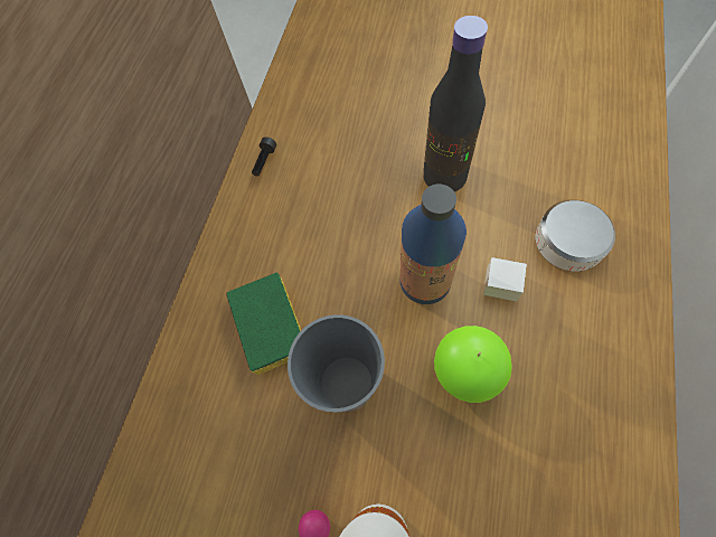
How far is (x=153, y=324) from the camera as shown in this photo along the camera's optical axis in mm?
1074

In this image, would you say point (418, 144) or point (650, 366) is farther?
point (418, 144)

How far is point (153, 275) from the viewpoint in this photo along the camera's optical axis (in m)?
1.038

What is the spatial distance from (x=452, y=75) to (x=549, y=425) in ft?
1.247

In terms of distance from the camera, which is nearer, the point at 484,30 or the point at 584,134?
the point at 484,30

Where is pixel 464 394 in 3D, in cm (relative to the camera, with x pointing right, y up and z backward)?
(10.7, -12.7, -46.7)

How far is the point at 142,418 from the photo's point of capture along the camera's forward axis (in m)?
0.532

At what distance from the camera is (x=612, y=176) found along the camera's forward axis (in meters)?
0.618

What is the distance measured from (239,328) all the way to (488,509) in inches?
12.91

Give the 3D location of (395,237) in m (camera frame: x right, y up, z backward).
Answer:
(0.049, 0.040, -0.603)

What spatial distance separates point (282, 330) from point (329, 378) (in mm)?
77

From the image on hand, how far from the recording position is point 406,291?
55.5 centimetres

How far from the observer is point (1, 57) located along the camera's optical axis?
0.611 m

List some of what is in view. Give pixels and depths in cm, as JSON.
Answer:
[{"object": "bottle", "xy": [431, 245], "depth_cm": 43.5}, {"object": "ball", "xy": [314, 525], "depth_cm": 44.9}, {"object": "sponge", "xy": [264, 322], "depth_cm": 53.9}, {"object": "cup", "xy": [336, 364], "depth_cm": 53.8}]

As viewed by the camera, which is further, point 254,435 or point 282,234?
point 282,234

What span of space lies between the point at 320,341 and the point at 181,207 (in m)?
0.757

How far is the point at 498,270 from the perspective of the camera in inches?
21.37

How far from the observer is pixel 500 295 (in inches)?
21.80
